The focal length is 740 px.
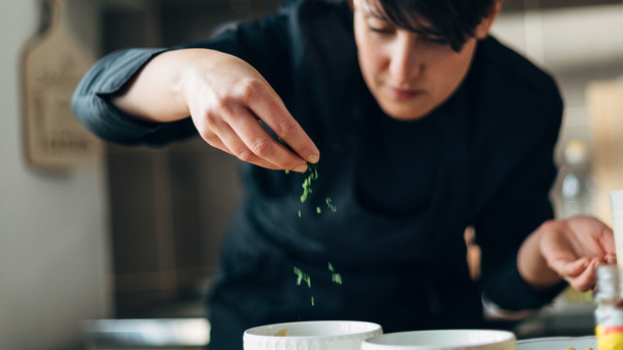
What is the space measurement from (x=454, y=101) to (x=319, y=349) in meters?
0.67

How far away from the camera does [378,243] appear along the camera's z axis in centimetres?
115

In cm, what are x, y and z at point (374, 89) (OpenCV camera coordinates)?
(8, -11, 98)

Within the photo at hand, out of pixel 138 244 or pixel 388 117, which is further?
pixel 138 244

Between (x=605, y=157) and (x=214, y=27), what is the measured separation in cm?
132

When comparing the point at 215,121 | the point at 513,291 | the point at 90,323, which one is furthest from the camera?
the point at 90,323

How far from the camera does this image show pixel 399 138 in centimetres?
117

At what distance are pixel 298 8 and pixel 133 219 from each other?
1484mm

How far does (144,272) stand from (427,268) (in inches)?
55.3

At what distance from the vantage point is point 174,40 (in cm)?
254

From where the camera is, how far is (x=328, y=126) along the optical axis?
1148 mm

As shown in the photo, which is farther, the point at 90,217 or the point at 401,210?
the point at 90,217

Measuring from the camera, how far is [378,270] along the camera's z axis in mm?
1197

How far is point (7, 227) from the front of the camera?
1790 mm

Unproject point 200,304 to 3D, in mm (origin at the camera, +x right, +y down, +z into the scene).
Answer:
(-328, 383, 2221)

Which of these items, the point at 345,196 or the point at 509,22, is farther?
the point at 509,22

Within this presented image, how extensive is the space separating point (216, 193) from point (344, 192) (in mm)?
1419

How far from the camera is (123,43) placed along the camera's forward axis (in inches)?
96.6

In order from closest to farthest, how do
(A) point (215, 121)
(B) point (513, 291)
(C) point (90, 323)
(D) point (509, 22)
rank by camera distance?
(A) point (215, 121)
(B) point (513, 291)
(C) point (90, 323)
(D) point (509, 22)

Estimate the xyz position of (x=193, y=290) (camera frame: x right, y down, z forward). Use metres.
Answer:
(-0.38, 0.37, 2.44)

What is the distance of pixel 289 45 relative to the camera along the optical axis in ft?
3.73

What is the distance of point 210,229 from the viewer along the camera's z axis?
98.8 inches

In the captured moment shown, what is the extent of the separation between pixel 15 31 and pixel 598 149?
1629 millimetres
